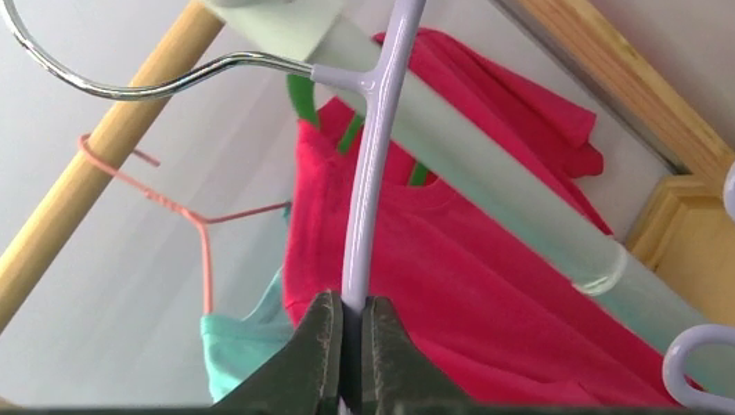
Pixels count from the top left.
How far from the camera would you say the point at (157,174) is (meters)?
0.55

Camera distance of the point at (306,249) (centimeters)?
35

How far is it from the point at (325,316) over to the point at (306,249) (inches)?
9

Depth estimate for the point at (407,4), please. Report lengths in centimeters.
13

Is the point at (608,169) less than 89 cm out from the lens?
Yes

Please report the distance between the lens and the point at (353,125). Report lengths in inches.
18

